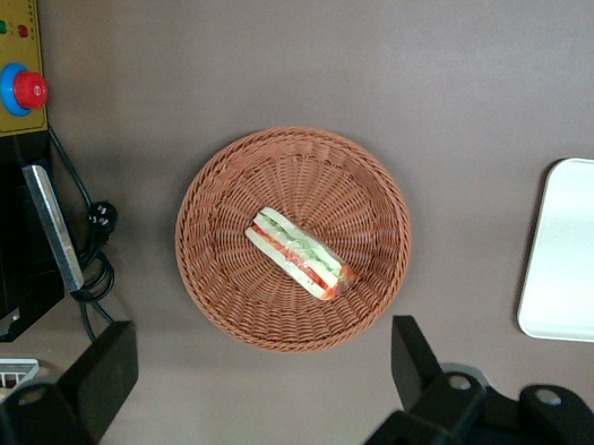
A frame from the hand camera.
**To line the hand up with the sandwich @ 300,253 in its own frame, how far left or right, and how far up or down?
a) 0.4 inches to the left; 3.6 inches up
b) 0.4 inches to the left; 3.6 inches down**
b) 0.4 inches to the left; 3.6 inches down

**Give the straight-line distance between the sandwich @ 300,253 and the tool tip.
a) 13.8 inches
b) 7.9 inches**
a) 13.8 inches

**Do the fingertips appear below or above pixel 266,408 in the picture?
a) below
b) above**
b) above

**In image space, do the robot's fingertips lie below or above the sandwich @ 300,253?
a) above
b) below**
b) below

